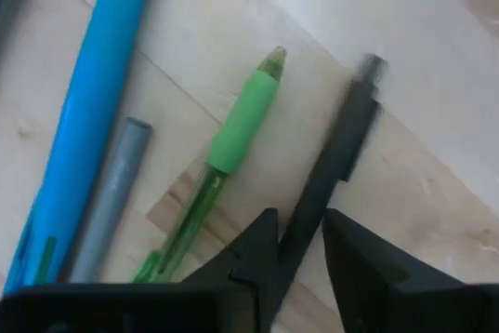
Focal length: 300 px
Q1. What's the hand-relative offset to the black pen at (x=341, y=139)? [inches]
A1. Should be 0.5 inches to the right, 1.1 inches up and 0.2 inches forward.

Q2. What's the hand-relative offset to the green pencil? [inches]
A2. Should be 1.0 inches to the left, 1.1 inches up and 0.1 inches forward.

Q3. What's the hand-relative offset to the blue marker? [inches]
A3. Should be 2.7 inches to the left, 1.4 inches up and 0.1 inches back.

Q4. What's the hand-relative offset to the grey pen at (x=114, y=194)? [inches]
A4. Should be 2.6 inches to the left, 0.4 inches up and 0.1 inches back.

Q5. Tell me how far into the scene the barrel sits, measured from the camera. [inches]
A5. 4.2 inches, roughly.

